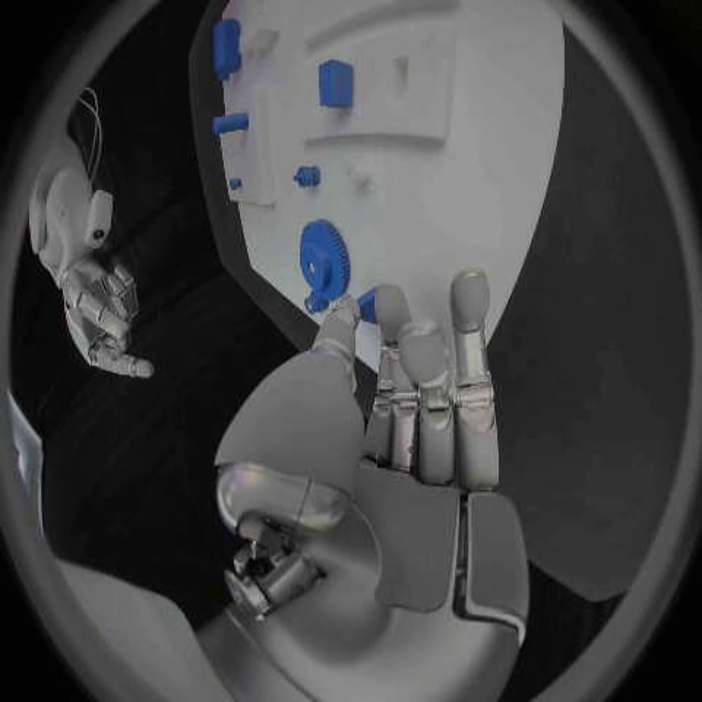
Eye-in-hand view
Check whether the distance from the camera to the point at (x=516, y=448) exceeds 5.6cm. Yes or no? Answer: Yes.
Give me the depth of the gear at (x=325, y=262). Answer: Approximately 15.2cm.
Report the depth value at the point at (x=410, y=183). Answer: Maybe 9.5cm.
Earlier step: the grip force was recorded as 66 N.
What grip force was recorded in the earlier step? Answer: The recorded grip force was 66 N.
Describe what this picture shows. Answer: A grey robotic hand reaches toward blue parts, including a large toothed gear, on a white board, while another robotic hand is visible off to the left.
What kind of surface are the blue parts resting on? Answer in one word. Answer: Board
Which one is closer to the lens, the point at (x=522, y=344) or the point at (x=335, y=278), in this image? Answer: the point at (x=522, y=344)
